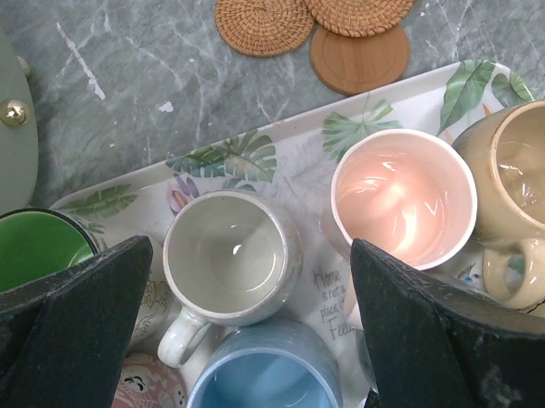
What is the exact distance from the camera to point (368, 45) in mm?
338

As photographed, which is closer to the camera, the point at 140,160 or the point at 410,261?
the point at 410,261

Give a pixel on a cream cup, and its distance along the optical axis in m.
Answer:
(231,258), 0.300 m

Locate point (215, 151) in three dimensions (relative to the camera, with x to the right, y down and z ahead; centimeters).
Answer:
(-5.0, -4.6, 31.8)

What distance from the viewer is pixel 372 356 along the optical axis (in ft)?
0.389

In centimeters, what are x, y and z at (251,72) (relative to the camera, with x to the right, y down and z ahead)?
(-2.1, -12.5, 34.6)

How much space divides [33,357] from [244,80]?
0.310 meters

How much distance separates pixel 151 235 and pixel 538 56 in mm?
384

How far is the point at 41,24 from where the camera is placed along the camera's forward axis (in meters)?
0.370

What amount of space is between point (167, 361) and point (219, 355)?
34 mm

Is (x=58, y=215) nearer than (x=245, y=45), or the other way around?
(x=58, y=215)

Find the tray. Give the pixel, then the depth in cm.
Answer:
(246, 156), 32.3 cm

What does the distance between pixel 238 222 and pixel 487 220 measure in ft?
0.576

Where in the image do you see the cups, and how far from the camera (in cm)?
(404,197), 29.0 cm

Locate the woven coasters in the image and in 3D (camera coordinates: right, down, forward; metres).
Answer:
(265, 17), at (-0.007, -0.181, 0.351)

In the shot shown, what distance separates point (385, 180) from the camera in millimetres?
288

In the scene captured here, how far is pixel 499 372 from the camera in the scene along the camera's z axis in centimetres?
5.6

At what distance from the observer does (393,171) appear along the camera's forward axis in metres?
0.273

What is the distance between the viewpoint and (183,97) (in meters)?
0.345

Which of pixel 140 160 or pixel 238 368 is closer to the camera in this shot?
pixel 238 368

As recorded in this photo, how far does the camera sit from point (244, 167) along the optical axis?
0.322 m
